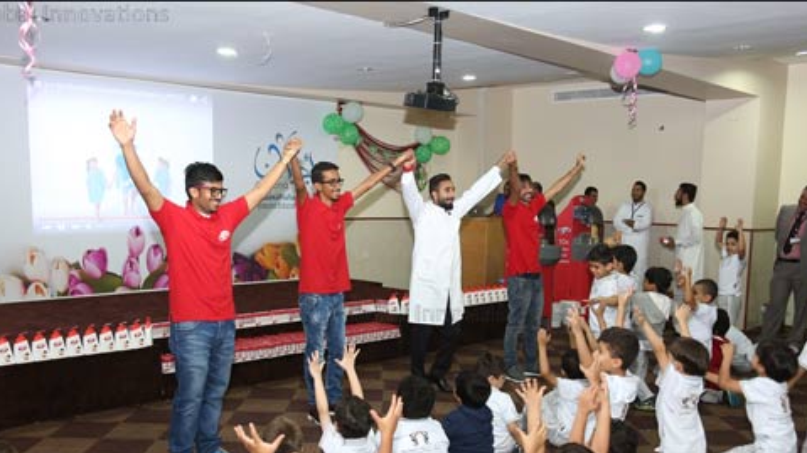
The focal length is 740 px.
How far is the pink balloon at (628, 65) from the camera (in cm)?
465.6
